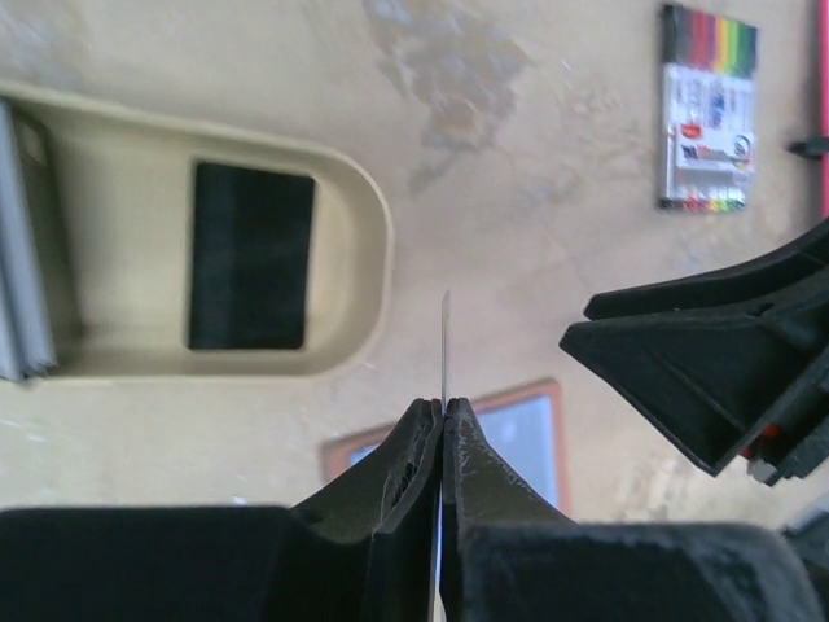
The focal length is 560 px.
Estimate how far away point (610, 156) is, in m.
0.378
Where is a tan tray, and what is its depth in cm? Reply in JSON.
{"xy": [127, 152], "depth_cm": 23.1}
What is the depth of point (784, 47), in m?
0.466
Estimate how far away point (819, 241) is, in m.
0.215
